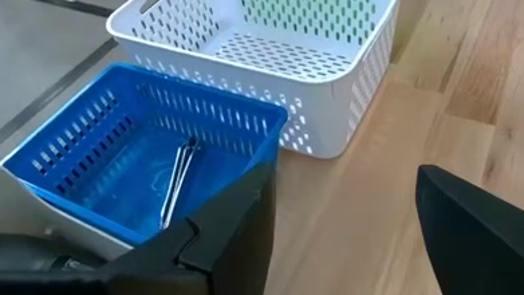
- fingertips nearer the blue bin at column 91, row 162 or the white perforated basket at column 262, row 22: The blue bin
